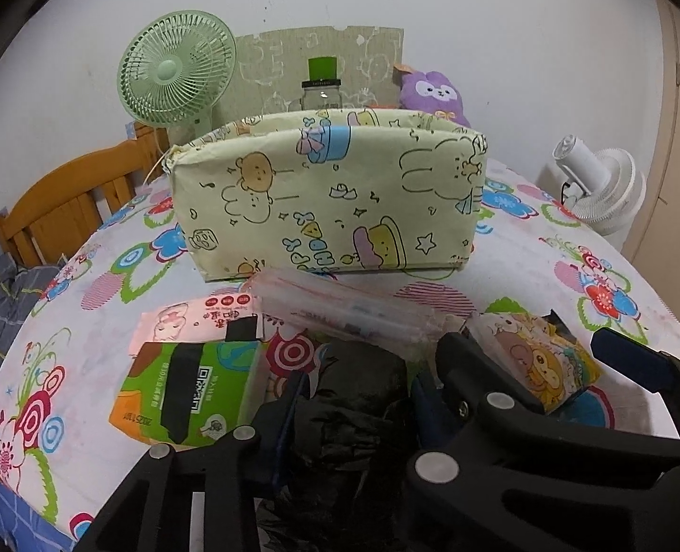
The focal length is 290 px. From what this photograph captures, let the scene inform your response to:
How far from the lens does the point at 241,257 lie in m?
0.185

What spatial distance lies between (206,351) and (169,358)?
2.1cm

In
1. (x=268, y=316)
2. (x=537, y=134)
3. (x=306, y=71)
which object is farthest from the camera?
(x=537, y=134)

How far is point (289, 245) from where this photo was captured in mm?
182

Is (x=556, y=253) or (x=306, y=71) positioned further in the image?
(x=306, y=71)

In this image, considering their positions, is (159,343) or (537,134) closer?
(159,343)

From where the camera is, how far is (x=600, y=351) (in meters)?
0.108

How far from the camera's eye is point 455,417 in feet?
0.237

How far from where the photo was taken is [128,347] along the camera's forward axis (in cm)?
15.4

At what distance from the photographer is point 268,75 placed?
0.522 meters

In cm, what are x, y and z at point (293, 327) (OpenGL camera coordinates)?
(-2.7, -2.9, -16.3)

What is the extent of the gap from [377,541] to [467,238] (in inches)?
6.90

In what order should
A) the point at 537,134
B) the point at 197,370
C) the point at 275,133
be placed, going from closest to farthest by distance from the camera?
the point at 197,370
the point at 275,133
the point at 537,134

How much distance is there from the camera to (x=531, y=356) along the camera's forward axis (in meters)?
0.087

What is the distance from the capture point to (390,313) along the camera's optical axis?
140 millimetres

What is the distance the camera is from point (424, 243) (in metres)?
0.183

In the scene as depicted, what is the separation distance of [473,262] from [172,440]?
220 mm

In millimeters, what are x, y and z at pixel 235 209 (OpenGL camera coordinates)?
(-62, 40, -163)

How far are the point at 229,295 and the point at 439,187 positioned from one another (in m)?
0.145

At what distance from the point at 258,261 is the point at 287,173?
0.208ft

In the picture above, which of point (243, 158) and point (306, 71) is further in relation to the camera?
point (306, 71)

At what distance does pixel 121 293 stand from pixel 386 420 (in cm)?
24.1

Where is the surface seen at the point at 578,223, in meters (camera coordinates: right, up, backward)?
(0.302, 0.077, -0.277)
